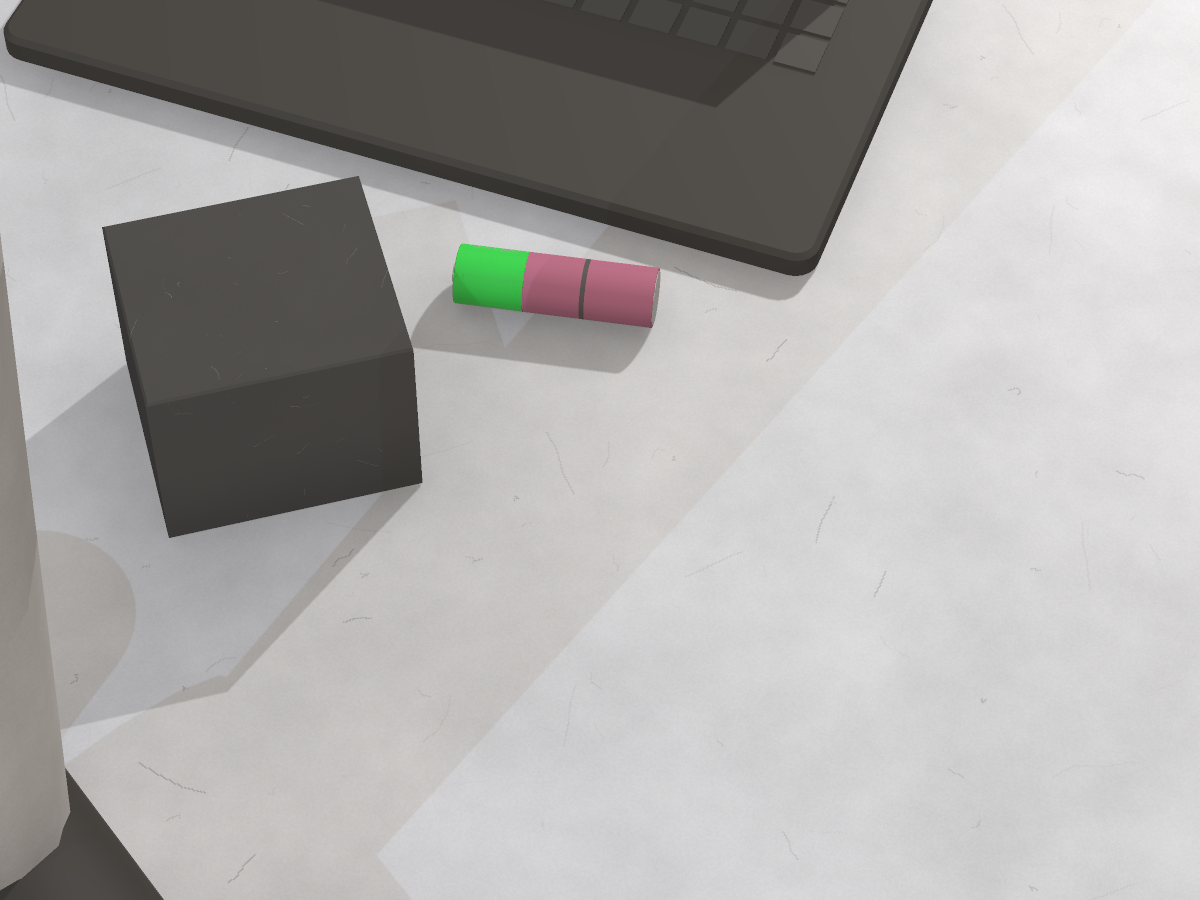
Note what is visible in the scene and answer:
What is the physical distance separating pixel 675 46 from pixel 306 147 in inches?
5.55

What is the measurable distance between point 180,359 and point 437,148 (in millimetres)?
175

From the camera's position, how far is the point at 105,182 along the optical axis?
3.744 feet

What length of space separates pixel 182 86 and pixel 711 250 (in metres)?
0.205

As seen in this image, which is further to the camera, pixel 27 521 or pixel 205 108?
pixel 205 108

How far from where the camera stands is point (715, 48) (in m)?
1.167

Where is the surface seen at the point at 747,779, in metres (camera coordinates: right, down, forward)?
(0.046, 0.103, 0.988)

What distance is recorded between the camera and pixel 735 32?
46.09 inches

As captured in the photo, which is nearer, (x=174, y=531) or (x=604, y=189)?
(x=174, y=531)

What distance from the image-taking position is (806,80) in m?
1.157

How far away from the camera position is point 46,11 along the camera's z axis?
117.8cm

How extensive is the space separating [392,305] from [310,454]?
58mm

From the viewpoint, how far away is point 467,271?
42.94 inches

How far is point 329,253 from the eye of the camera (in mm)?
1026

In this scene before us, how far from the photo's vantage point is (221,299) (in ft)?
3.328

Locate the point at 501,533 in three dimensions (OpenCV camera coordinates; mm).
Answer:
(-33, 28, 1046)
